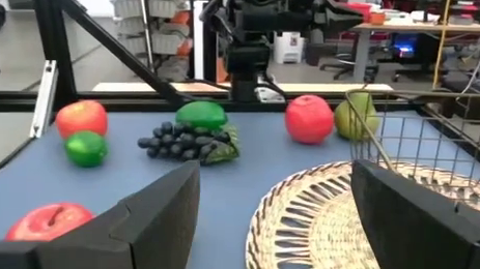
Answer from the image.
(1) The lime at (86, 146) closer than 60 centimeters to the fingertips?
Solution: Yes
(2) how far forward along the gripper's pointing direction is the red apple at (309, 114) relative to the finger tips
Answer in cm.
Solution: 39.7 centimeters
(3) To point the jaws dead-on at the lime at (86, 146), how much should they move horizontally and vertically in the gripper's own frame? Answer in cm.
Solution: 22.7 centimeters to the left; 14.8 centimeters down
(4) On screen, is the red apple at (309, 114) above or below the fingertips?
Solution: Above
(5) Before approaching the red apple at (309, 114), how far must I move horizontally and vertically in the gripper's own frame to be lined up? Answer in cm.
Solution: 9.3 centimeters to the right; 12.9 centimeters down
